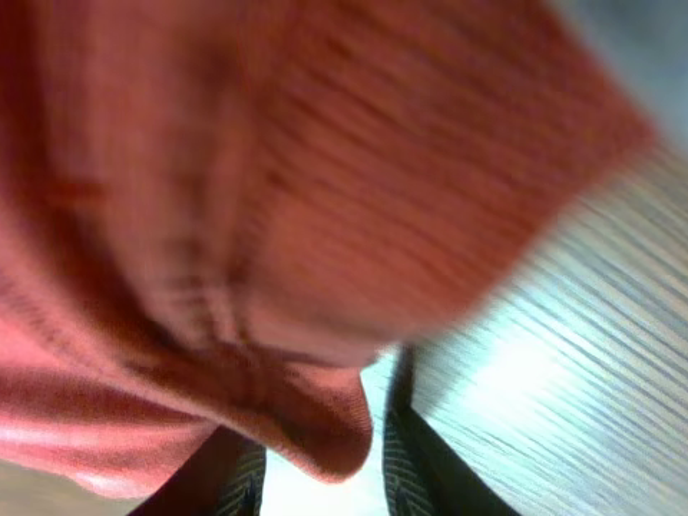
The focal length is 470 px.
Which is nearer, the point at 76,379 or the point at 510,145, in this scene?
the point at 510,145

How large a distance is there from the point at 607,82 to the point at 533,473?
3.13 inches

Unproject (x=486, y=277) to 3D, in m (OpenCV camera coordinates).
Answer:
(0.024, 0.003, 0.078)

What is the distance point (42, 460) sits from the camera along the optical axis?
4.45 inches

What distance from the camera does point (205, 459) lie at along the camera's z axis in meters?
0.067

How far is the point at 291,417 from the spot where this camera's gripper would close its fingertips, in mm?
8

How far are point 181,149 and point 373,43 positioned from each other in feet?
0.115

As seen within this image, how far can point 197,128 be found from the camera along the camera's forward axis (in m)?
0.073

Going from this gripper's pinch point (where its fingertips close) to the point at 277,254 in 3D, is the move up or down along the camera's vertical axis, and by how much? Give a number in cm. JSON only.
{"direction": "up", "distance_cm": 3.5}

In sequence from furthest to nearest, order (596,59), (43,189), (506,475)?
1. (506,475)
2. (43,189)
3. (596,59)

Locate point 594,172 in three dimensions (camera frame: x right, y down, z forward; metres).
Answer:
(0.036, -0.012, 0.068)

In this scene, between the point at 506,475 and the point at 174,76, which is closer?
the point at 174,76

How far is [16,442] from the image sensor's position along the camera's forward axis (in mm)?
109

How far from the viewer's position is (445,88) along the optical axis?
6.6 cm

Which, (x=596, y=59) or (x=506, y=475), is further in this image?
(x=506, y=475)

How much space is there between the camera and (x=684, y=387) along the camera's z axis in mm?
85

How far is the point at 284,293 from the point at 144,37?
47 mm

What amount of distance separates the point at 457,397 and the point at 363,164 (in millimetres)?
50

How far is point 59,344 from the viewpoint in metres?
0.095

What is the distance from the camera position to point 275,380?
0.313 feet

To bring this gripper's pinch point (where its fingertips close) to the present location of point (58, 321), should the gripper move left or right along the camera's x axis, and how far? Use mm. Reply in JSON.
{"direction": "left", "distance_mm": 54}

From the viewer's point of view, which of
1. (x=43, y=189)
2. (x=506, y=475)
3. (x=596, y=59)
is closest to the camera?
(x=596, y=59)

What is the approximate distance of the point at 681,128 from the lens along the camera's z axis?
0.209 ft

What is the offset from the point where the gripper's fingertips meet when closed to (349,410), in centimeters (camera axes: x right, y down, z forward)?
(0.5, -0.3, 0.2)

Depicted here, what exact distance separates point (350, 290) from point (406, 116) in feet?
0.103

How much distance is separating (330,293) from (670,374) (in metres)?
0.062

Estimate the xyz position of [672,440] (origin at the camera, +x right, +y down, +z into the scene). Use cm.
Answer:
(6.3, 3.5, 9.2)
